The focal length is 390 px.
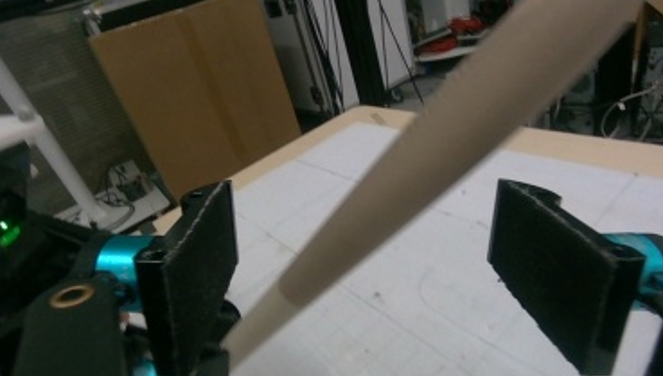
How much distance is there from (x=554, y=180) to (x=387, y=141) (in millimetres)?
234

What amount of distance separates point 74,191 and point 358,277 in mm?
1965

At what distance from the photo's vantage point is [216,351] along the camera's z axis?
14.4 cm

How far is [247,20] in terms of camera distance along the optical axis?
176.9 centimetres

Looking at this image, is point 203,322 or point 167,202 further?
point 167,202

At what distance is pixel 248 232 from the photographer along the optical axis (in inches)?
17.73

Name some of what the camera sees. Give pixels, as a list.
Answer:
- shoehorn (444, 128)

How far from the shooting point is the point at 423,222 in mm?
379

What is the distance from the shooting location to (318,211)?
0.45 m

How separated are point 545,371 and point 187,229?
0.24m

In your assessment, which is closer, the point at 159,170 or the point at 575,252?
the point at 575,252

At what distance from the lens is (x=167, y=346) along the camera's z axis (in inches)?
2.70

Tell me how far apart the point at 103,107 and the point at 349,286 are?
2364mm

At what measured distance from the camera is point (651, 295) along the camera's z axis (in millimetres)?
67

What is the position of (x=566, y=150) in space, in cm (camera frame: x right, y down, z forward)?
(25.3, -4.1, 42.3)

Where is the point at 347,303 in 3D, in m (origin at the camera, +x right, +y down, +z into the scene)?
(0.013, 0.094, 0.318)

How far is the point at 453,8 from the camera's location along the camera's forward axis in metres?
2.78
